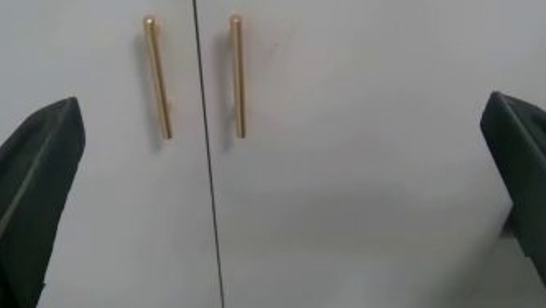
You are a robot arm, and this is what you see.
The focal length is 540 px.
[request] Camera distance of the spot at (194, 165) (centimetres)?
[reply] 64.3
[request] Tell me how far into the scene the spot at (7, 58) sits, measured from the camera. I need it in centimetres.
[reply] 52.2
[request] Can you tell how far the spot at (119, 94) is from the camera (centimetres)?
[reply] 56.1
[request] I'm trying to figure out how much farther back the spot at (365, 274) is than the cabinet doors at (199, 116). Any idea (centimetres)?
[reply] 24.4
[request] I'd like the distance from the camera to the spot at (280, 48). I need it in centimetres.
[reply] 53.2
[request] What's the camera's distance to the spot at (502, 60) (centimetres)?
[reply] 56.2
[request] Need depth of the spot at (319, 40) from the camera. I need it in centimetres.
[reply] 52.9
